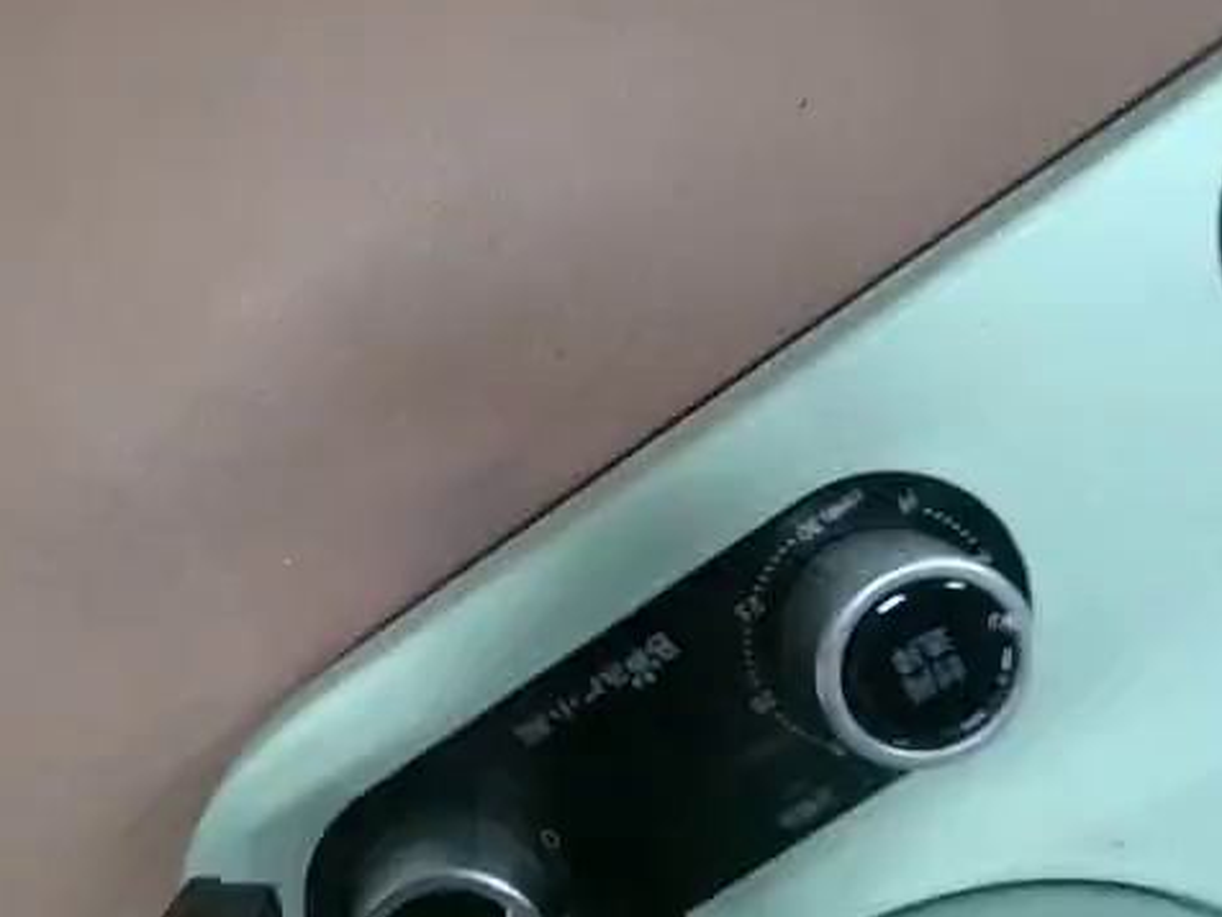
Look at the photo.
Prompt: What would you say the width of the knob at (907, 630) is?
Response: From the image, the width of the knob at (907, 630) is estimated at 36 mm.

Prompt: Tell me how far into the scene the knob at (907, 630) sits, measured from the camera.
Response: Measured from the camera, the knob at (907, 630) is 140 mm away.

